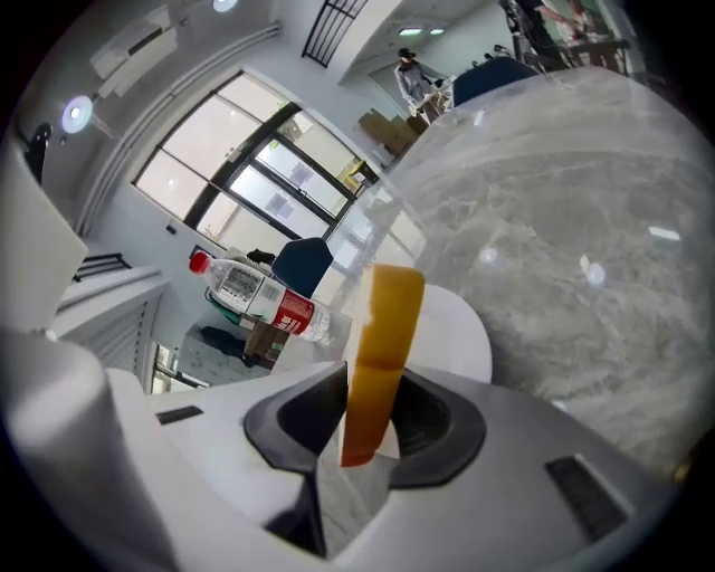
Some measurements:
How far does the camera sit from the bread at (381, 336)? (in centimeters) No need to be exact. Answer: 7 centimeters
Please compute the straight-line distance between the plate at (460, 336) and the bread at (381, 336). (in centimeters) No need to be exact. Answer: 8 centimeters
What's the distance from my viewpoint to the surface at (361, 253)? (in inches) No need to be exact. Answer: 13 inches
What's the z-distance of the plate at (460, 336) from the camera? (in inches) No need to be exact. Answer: 4 inches
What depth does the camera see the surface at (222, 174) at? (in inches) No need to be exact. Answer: 95 inches
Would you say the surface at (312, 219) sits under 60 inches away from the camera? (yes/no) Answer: no
